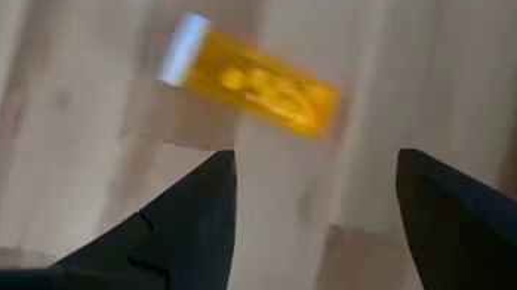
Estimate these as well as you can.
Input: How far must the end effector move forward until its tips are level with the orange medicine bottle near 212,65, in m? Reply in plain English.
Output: Along the gripper's pointing direction, the orange medicine bottle near 212,65 lies ahead of the fingertips by 0.084 m.
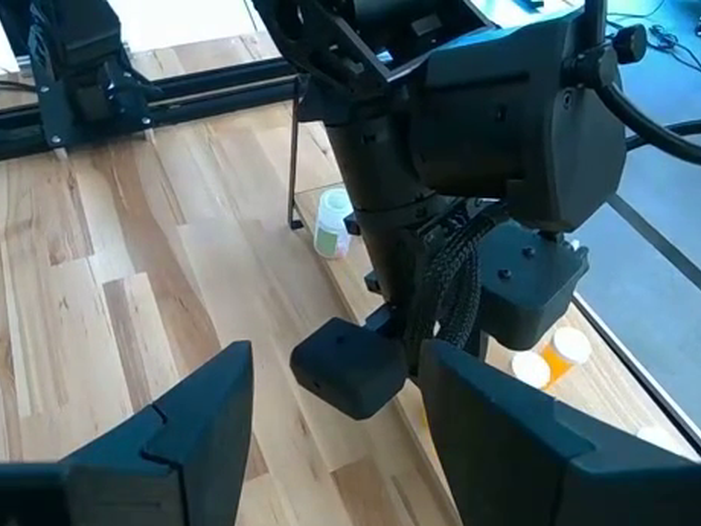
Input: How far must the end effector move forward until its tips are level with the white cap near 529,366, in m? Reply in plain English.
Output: Along the gripper's pointing direction, the white cap near 529,366 lies ahead of the fingertips by 0.201 m.
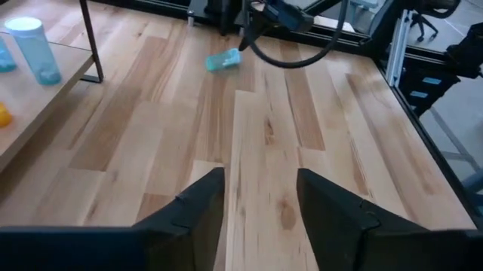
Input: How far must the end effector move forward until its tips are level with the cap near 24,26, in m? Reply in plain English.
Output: Along the gripper's pointing direction, the cap near 24,26 lies ahead of the fingertips by 0.140 m.
